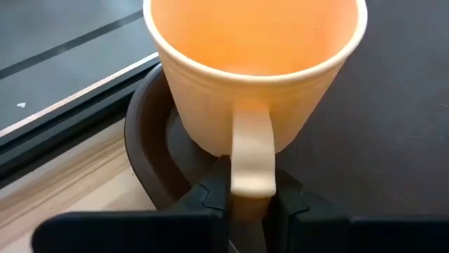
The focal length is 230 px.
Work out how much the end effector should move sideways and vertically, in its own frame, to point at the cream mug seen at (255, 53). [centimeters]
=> right 0.9, up 5.0
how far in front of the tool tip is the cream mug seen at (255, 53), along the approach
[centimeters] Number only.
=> 6.7
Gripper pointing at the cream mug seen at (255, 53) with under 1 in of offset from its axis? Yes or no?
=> No.
